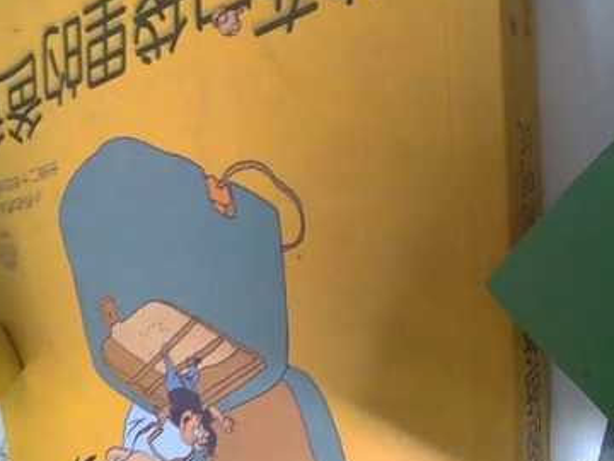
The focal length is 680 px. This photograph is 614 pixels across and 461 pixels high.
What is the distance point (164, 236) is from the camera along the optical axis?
132 mm

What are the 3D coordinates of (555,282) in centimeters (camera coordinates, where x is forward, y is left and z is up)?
(8.1, -3.1, -0.6)

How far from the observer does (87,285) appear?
150mm

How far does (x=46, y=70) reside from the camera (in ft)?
0.482

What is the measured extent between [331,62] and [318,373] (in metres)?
0.050

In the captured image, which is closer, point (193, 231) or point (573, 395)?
point (573, 395)

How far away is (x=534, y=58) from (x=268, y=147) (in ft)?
0.145

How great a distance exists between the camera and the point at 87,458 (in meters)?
0.160

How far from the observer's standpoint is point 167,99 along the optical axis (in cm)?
12.6

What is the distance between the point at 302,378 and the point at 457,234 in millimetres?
39

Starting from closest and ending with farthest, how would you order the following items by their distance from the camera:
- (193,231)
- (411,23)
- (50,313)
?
(411,23), (193,231), (50,313)

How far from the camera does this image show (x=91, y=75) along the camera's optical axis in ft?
0.454

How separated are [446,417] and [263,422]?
0.124 ft

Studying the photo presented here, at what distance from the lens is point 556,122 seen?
0.096m

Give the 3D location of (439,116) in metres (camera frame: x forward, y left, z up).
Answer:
(0.093, -0.018, 0.016)

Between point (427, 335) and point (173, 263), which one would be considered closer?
point (427, 335)

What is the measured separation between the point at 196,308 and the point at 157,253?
0.014 m

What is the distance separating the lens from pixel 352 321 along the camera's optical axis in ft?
0.349

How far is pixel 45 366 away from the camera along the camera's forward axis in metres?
0.165

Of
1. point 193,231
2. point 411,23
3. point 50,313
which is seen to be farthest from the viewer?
point 50,313

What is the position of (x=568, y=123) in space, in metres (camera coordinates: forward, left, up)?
(0.095, -0.038, 0.015)

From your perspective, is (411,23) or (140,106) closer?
(411,23)
